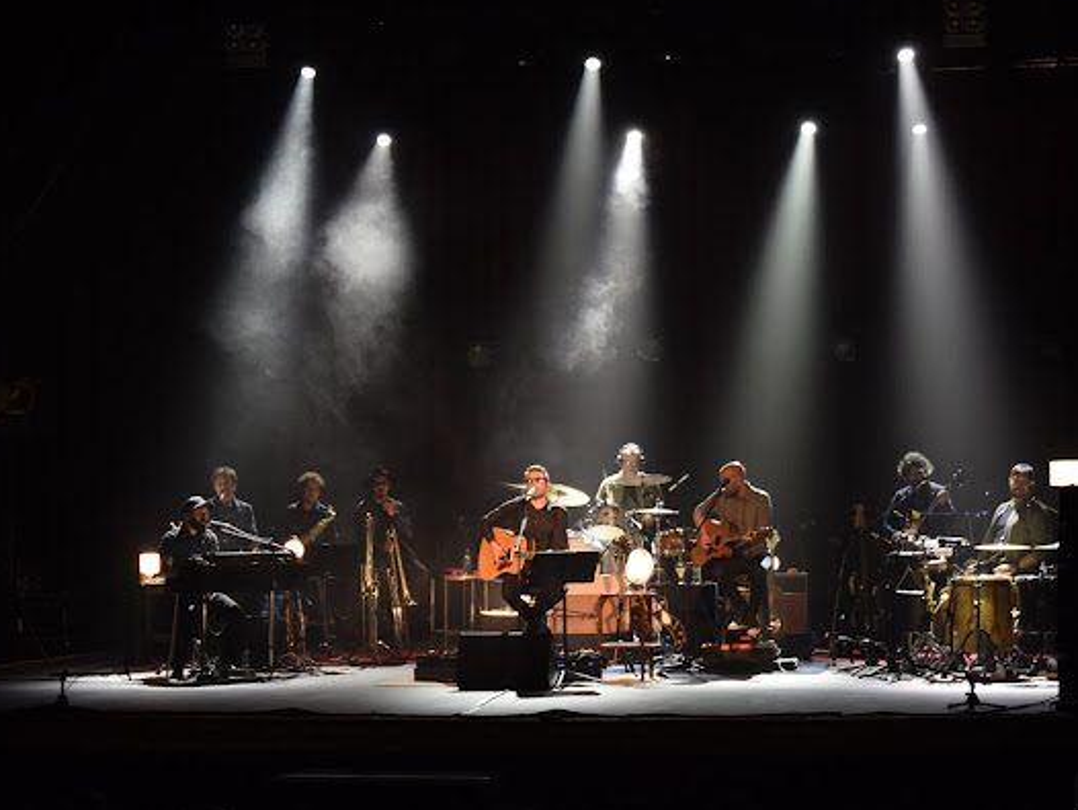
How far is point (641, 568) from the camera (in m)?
11.039
